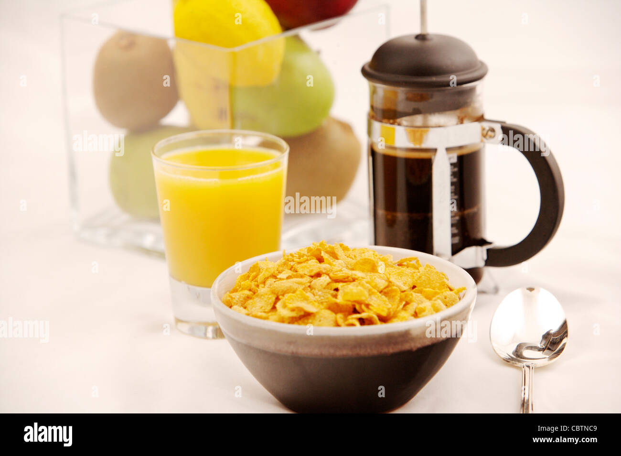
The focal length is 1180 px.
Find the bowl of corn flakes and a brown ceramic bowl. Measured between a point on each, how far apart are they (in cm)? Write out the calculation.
Bowl of corn flakes: pixel (343, 323), depth ≈ 59.1 cm
Brown ceramic bowl: pixel (345, 350), depth ≈ 58.4 cm
Difference in the image plane ≈ 1.3 cm
Depth difference = 59.1 − 58.4 = 0.7 cm
Distance = √(difference in the image plane² + depth difference²) = √(1.3² + 0.7²) = 1.5 cm
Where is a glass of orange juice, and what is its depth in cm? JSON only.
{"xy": [215, 211], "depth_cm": 69.8}
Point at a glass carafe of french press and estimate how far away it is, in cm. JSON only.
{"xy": [444, 154], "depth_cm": 72.6}
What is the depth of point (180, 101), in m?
0.814
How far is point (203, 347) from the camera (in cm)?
71.1
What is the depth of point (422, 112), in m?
0.720
